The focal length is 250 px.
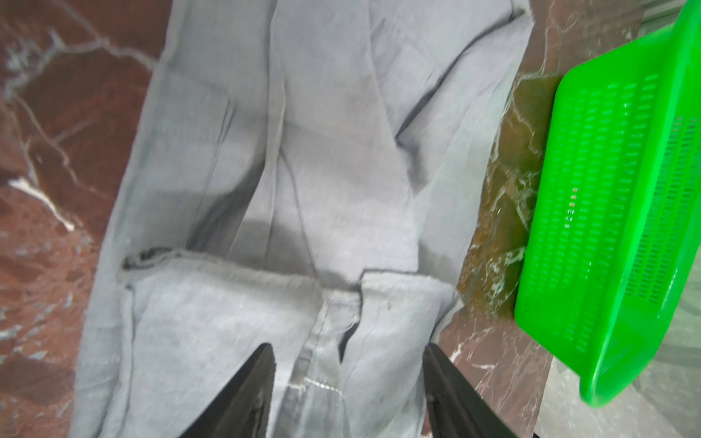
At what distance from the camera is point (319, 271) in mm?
148

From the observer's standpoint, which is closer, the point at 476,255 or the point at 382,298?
the point at 382,298

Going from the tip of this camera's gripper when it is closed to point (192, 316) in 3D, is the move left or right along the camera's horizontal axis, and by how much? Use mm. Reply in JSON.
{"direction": "left", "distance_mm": 73}

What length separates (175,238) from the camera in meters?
0.133

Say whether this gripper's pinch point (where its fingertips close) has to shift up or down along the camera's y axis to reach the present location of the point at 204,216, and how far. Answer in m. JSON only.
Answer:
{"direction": "up", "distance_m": 0.052}

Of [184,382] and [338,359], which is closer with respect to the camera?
[184,382]

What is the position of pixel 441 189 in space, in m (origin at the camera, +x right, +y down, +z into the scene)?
(0.080, -0.023, 0.213)

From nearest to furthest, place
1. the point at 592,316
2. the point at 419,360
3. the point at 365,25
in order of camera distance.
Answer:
the point at 365,25
the point at 419,360
the point at 592,316

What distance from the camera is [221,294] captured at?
0.117m

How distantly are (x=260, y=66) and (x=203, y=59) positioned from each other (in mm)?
29

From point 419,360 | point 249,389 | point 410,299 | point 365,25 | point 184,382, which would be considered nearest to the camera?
point 249,389

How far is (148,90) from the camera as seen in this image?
0.406 ft

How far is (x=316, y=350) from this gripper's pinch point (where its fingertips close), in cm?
5.5

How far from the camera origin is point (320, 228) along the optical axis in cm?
14.8

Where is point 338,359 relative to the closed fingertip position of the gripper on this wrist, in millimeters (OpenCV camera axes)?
(-6, 32, 61)

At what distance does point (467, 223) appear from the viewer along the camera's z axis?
0.234 meters

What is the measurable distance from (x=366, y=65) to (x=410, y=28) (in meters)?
0.043

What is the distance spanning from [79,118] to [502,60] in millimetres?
277

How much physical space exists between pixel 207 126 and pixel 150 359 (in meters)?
0.112

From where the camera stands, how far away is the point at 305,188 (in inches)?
5.75

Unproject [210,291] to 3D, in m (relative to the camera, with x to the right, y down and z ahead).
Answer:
(-0.065, 0.032, 0.115)

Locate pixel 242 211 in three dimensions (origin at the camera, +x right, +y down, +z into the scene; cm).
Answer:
(-6.2, -0.4, 14.3)

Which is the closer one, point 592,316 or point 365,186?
point 365,186

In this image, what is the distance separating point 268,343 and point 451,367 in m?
0.064

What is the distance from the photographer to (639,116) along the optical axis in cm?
20.9

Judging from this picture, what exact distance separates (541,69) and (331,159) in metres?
0.271

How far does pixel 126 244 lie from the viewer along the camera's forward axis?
0.403 ft
